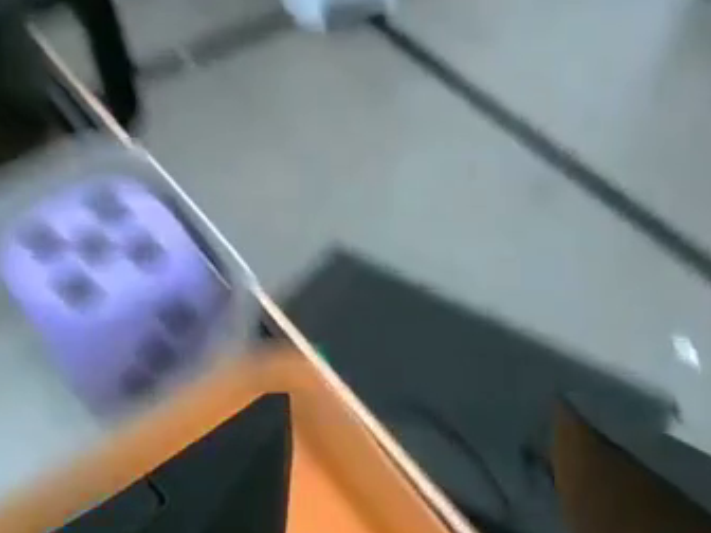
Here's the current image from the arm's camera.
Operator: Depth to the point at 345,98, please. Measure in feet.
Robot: 6ft
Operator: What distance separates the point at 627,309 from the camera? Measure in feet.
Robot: 5ft
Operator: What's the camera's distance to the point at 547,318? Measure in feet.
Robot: 5ft
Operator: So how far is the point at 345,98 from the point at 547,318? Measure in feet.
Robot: 3ft
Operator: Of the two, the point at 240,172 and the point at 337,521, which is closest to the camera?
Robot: the point at 337,521
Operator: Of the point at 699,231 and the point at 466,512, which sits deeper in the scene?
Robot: the point at 699,231
